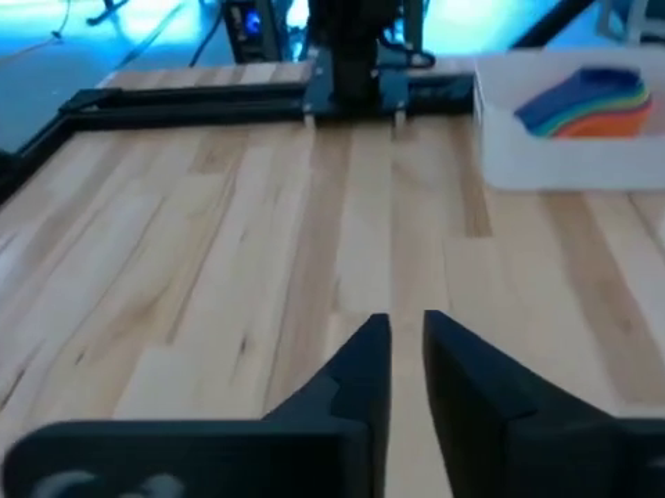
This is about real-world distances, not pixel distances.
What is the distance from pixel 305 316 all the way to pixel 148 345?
11.6 cm

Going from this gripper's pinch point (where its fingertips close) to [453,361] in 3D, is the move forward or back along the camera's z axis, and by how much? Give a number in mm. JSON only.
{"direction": "back", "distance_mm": 31}

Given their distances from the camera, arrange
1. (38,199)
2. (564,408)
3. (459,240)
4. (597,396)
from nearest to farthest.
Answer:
1. (564,408)
2. (597,396)
3. (459,240)
4. (38,199)

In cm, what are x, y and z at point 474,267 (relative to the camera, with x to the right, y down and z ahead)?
(11.8, 1.6, 36.4)

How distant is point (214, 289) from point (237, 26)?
7.472 feet

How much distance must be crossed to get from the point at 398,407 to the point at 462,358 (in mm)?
218

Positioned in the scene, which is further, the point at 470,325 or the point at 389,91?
the point at 389,91

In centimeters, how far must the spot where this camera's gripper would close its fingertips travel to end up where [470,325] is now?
23.0

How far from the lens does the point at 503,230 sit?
1.298 feet

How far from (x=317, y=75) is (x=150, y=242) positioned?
30.8cm

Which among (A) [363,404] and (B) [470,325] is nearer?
(A) [363,404]

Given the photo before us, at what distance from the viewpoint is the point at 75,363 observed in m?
0.33

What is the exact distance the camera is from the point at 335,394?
65 mm

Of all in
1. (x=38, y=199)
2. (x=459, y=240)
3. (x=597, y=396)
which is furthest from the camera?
(x=38, y=199)

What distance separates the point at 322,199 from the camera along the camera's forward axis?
0.45m

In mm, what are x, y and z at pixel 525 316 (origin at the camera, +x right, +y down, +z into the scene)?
(144, 50, 323)

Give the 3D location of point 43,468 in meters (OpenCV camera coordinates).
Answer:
(-0.023, 0.018, 0.038)

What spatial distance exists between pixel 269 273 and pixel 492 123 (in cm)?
23.8

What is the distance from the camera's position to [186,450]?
36 mm

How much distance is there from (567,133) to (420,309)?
0.24m

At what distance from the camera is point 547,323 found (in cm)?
31.7

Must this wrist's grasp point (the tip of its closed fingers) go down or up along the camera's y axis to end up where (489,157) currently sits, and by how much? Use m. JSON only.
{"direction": "up", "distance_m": 0.109}

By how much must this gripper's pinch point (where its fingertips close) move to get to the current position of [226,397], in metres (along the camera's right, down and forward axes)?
(-0.086, 0.077, 0.188)

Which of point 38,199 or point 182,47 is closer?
point 38,199

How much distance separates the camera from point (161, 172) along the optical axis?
0.52 m

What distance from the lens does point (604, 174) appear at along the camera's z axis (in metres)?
0.41

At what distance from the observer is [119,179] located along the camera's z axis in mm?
516
